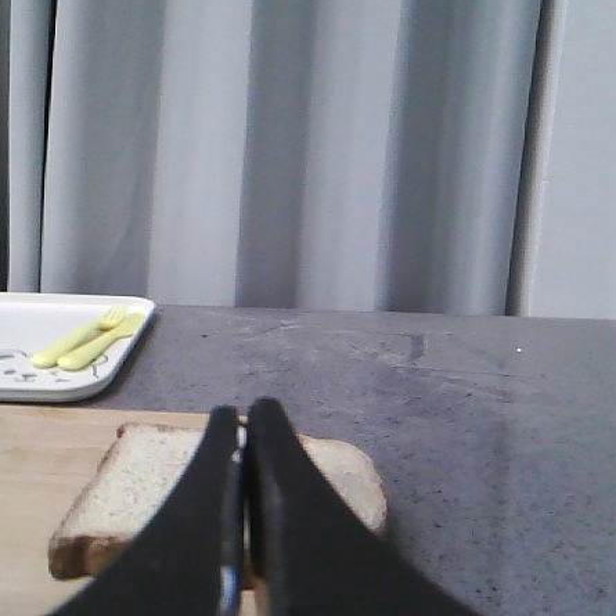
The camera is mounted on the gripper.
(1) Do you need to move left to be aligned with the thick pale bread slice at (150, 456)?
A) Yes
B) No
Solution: A) Yes
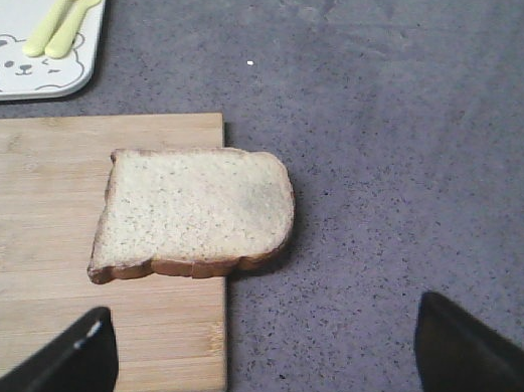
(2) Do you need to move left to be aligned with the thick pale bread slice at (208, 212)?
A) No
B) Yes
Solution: B) Yes
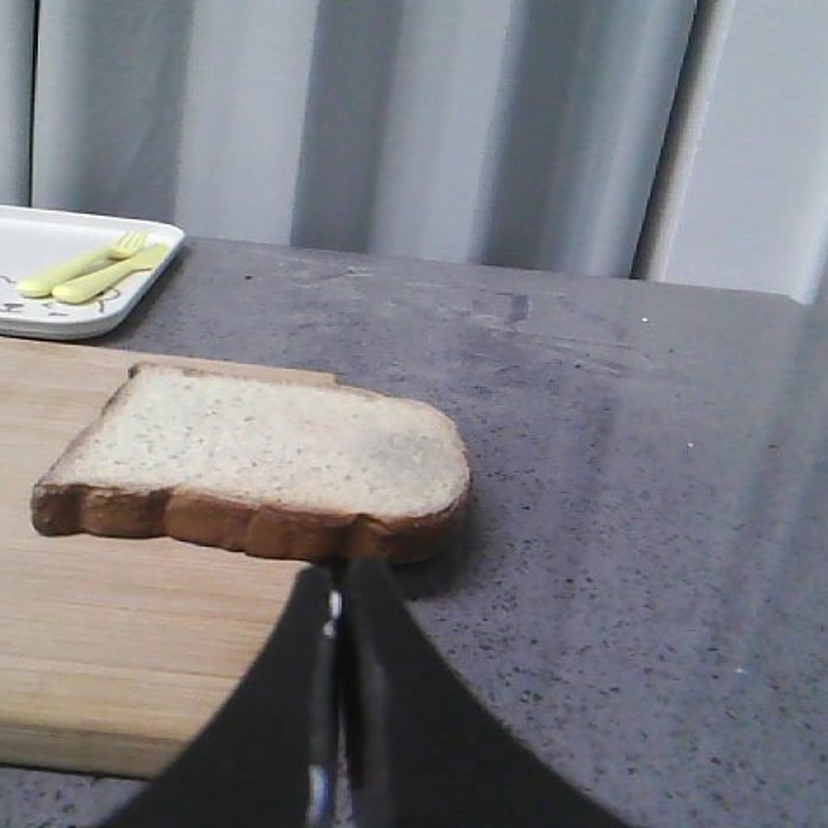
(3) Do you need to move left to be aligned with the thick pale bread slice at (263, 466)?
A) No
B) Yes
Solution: B) Yes
